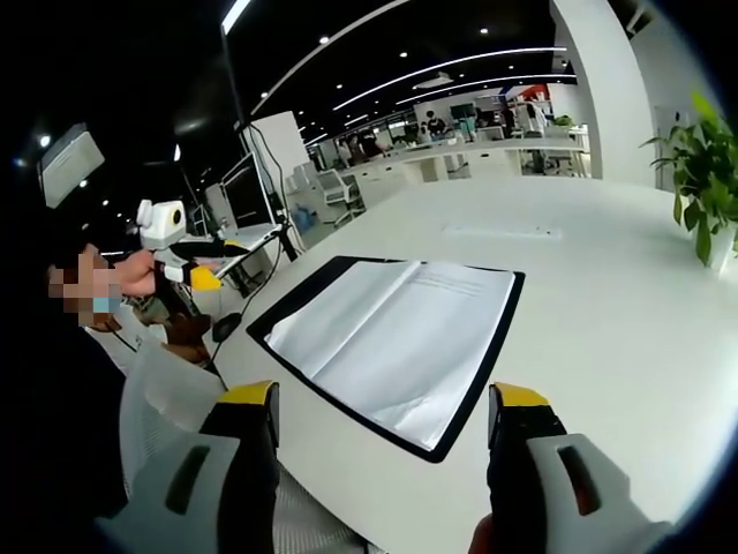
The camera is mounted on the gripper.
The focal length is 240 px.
Operator: Hey, which is nearer the camera, point (351, 127) or point (275, 231)?
Robot: Looks like point (275, 231).
Operator: How far off is point (555, 242) from whoever took this picture?
Robot: Estimated at 39.1 cm.
Operator: Tell me the distance from the viewpoint to point (472, 194).
Robot: Depth: 78.7 cm.
Operator: Please report the distance between the lens and point (306, 208).
Robot: Around 400.6 cm.
Operator: What is the distance between the camera and point (529, 309)?
Robot: 28.8 cm or so.
Operator: how far is point (555, 242) from point (351, 127) in real life
Robot: My estimate is 586.1 cm.
Operator: Camera-to-point (415, 127) range?
Robot: The camera is 481.5 cm from point (415, 127).
Operator: Can you measure point (415, 127) to point (472, 194)?
Robot: Roughly 522.2 cm.
